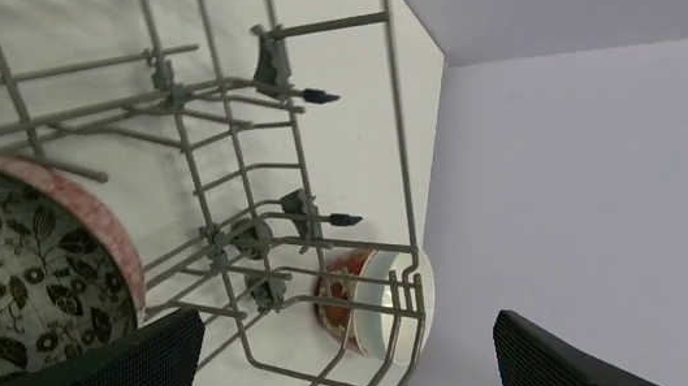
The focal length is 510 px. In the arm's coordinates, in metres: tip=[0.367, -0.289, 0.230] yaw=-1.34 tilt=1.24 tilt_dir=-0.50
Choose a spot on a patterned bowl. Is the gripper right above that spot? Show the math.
Patterned bowl: at (48, 281)
Spot straight below the gripper: (131, 290)
Error right in the picture: about 0.014 m (measured parallel to the ground, though from here the point appears left of the landing spot)
Error up in the picture: about -0.004 m
Picture right, in the arm's axes = (cos(yaw), sin(yaw)) = (cos(-1.34), sin(-1.34)) = (0.229, -0.973)
Picture up, in the arm's axes = (-sin(yaw), cos(yaw)) = (0.973, 0.229)
Move = error right * picture right + error up * picture up = 0.014 * (0.229, -0.973) + (-0.004) * (0.973, 0.229) = (-0.001, -0.015) m
Target = tip + move = (0.367, -0.289) + (-0.001, -0.015) = (0.366, -0.304) m
Length of the move = sqrt((-0.001)^2 + (-0.015)^2) = 0.015 m
Lined up (within 0.02 m)? 0.015 < 0.02, so yes
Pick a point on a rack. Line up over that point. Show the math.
Rack: at (72, 121)
Spot straight below the gripper: (131, 290)
Error right in the picture: about 0.054 m (measured parallel to the ground, though from here the point appears left of the landing spot)
Error up in the picture: about 0.080 m
Picture right, in the arm's axes = (cos(yaw), sin(yaw)) = (cos(-1.34), sin(-1.34)) = (0.229, -0.973)
Picture up, in the arm's axes = (-sin(yaw), cos(yaw)) = (0.973, 0.229)
Move = error right * picture right + error up * picture up = 0.054 * (0.229, -0.973) + 0.080 * (0.973, 0.229) = (0.090, -0.034) m
Target = tip + move = (0.367, -0.289) + (0.090, -0.034) = (0.457, -0.323) m
Length of the move = sqrt(0.090^2 + (-0.034)^2) = 0.096 m
Lined up to begin with (within 0.02 m)? 0.096 >= 0.02, so no
